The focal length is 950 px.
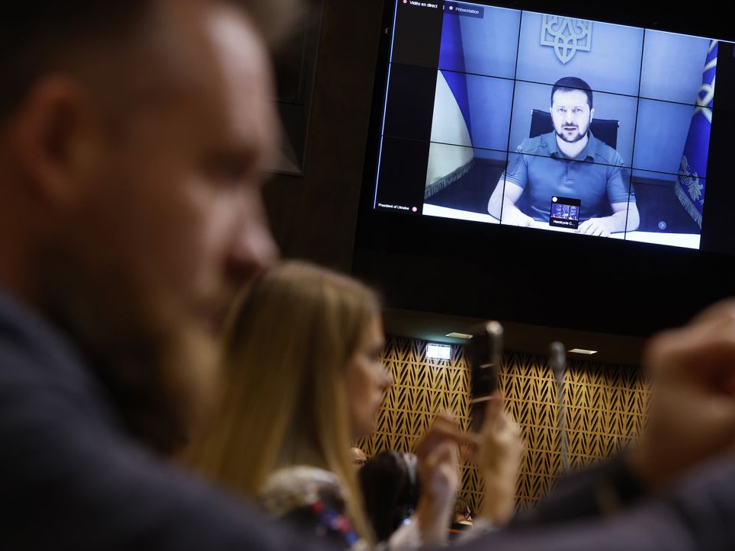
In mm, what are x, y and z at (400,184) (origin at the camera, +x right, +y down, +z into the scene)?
(305, -831, 8686)

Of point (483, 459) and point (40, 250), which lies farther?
point (483, 459)

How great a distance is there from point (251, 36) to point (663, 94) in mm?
8762

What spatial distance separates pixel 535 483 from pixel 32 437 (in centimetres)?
1121

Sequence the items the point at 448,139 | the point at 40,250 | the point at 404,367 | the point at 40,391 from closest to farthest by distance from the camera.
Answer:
the point at 40,391 → the point at 40,250 → the point at 448,139 → the point at 404,367

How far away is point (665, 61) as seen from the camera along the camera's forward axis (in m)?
8.91

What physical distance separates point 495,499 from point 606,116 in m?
6.61

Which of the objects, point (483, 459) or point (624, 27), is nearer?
point (483, 459)

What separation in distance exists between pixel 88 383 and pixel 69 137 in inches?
7.0

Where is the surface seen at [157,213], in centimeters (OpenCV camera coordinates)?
(-14, -4, 63)

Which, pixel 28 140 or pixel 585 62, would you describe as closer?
pixel 28 140

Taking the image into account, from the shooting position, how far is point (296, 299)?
225 centimetres

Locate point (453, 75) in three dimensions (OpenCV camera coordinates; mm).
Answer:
(791, -1847, 8724)

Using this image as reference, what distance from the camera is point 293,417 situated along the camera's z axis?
2.15m

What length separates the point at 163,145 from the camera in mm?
638

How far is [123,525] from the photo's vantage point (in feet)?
1.51

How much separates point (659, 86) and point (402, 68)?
2.43 metres

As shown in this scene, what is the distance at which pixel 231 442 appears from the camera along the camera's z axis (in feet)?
6.66

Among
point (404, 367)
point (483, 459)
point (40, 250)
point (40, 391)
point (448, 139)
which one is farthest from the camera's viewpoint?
point (404, 367)

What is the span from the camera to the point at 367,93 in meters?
8.85

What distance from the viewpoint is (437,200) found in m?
8.68

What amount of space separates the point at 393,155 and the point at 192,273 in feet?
26.7

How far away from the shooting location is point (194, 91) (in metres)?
0.65
